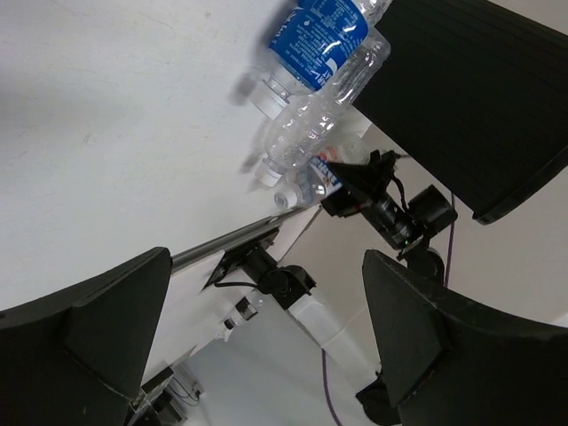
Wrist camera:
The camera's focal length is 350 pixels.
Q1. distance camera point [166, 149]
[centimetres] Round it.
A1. 31 cm

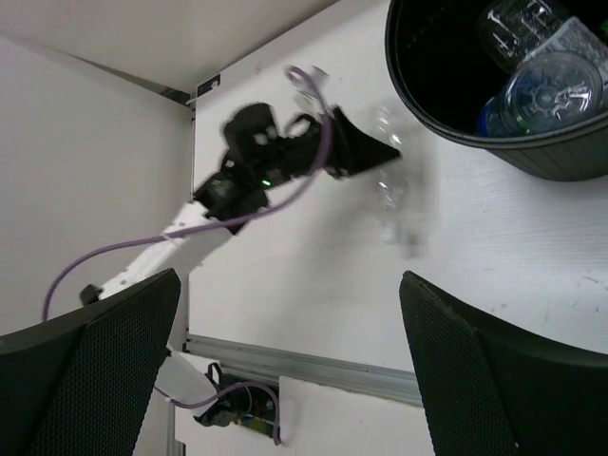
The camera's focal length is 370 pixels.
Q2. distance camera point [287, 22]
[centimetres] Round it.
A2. 81 cm

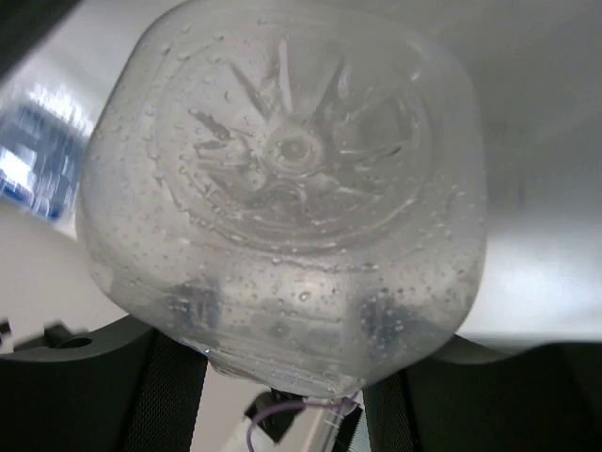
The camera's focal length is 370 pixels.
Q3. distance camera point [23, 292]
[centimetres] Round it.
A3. 84 cm

